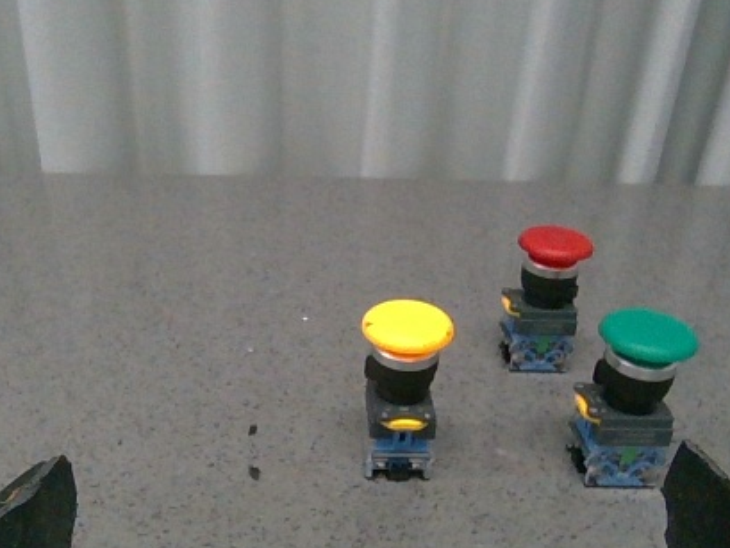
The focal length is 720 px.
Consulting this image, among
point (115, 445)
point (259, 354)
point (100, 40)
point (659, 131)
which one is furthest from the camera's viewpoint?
point (659, 131)

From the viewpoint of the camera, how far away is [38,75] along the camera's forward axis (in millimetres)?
652

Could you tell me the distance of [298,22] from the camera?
0.683 metres

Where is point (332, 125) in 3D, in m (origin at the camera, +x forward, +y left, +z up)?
(0.719, 0.033, 0.146)

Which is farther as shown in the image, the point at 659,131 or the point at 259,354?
the point at 659,131

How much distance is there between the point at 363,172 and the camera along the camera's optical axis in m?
0.721

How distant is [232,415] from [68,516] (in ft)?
0.887

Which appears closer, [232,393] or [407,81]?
[232,393]

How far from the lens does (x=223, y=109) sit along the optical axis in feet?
2.251

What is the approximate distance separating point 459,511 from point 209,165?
491 mm

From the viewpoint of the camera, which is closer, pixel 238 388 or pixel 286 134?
pixel 238 388

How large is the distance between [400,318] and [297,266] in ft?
0.766

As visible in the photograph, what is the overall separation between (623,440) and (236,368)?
0.663 ft

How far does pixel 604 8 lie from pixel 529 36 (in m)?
0.074

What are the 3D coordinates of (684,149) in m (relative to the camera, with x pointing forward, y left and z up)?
(0.760, -0.319, 0.124)

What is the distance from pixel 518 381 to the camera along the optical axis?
1.325 feet

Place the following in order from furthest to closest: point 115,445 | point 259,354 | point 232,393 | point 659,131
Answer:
1. point 659,131
2. point 259,354
3. point 232,393
4. point 115,445

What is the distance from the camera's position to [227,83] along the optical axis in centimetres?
67.8

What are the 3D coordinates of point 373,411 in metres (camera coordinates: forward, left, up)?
(0.307, -0.003, -0.060)

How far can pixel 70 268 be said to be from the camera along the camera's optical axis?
0.504 metres

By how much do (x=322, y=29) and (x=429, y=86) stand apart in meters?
0.115

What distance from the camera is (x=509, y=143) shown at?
0.725m

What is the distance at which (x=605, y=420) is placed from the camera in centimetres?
31.4
